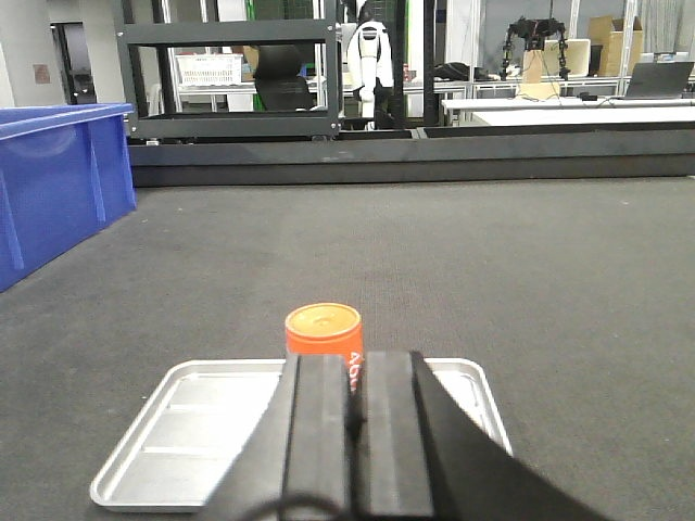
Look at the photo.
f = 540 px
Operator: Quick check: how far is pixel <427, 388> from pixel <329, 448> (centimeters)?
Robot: Just about 2.5 cm.
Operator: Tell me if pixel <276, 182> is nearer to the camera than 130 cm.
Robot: Yes
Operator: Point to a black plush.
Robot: I can't answer that: there isn't a black plush in the photo.
